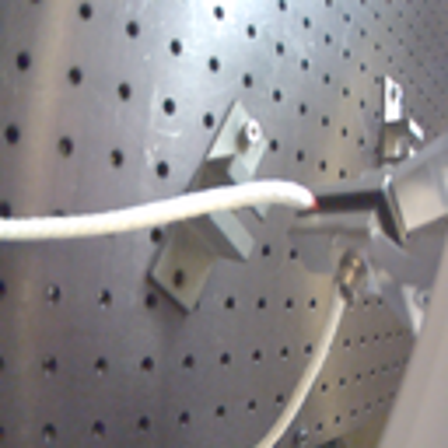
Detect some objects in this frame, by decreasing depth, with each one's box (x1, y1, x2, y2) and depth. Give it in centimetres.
1. gray metal bracket: [382, 77, 424, 164]; 30.2 cm
2. gray metal bracket: [150, 102, 266, 312]; 18.3 cm

